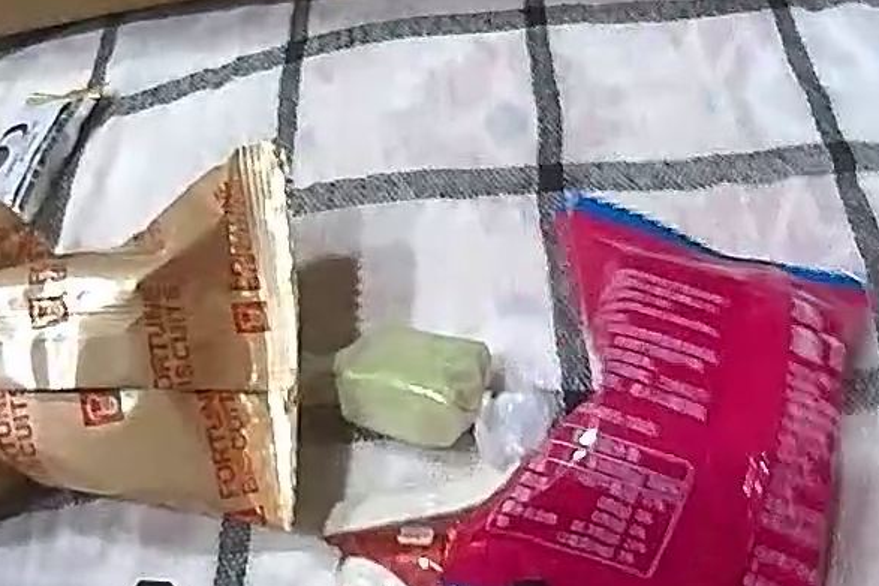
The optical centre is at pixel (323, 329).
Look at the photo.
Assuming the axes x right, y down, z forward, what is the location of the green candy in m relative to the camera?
(0.012, 0.004, 0.153)

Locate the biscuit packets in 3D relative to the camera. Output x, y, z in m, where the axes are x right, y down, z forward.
(-0.035, 0.003, 0.144)

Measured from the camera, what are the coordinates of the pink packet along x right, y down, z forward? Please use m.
(0.050, 0.015, 0.120)

